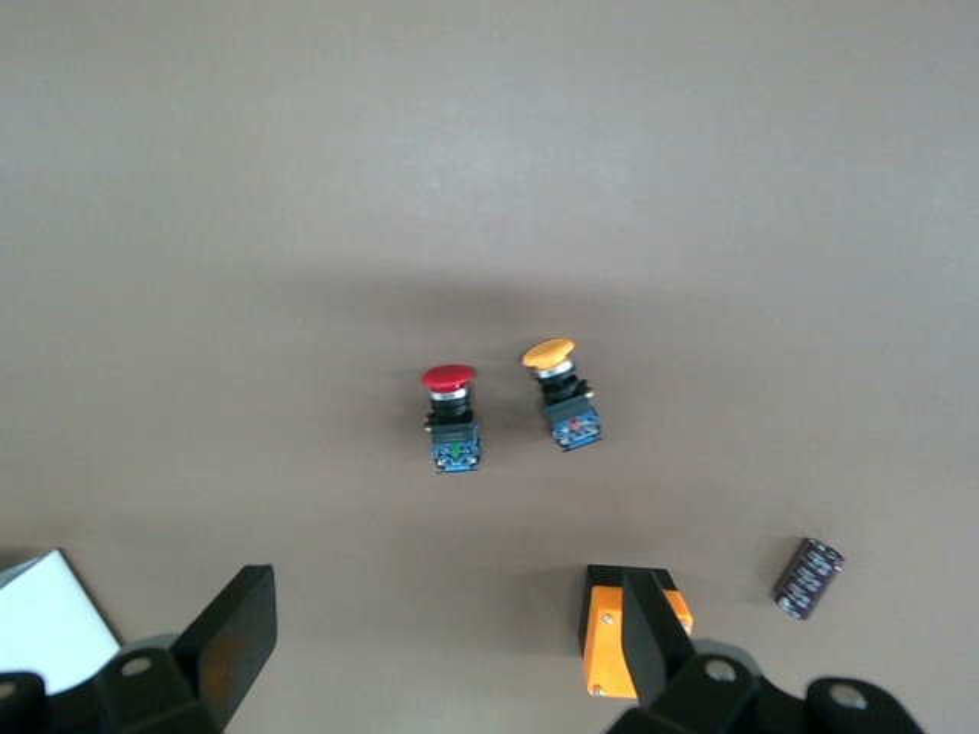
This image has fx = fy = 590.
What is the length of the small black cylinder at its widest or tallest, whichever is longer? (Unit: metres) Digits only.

0.066

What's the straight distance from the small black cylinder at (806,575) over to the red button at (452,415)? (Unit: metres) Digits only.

0.321

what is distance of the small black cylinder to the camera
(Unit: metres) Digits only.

0.482

